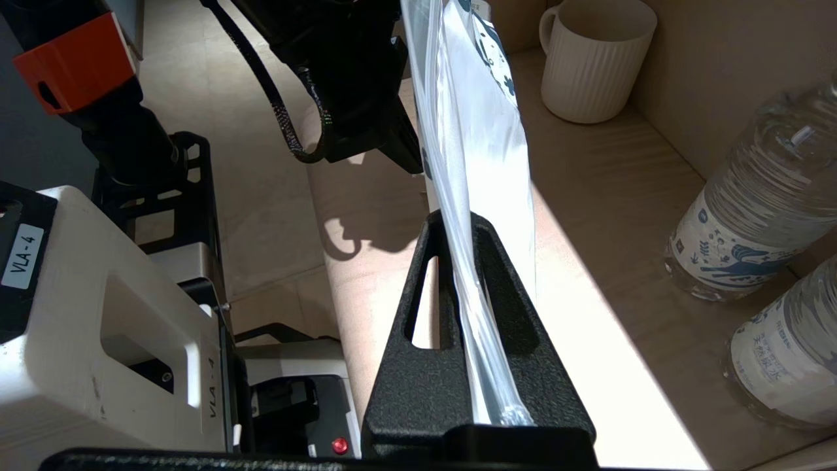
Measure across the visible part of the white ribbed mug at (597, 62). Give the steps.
Actual size ≈ 8.8 cm
Opposite edges: (545, 62), (643, 62)
Apparent size = 643 - 545 = 98 px
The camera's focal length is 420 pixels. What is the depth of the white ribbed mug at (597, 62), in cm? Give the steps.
Distance = focal length × actual size / apparent size = 420 × 8.8 / 98 = 37.7 cm
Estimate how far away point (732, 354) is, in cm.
27.6
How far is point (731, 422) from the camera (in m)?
0.272
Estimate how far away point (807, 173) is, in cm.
22.1
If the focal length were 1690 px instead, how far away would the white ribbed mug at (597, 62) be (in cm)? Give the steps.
Distance = focal length × actual size / apparent size = 1690 × 8.8 / 98 = 151.8 cm
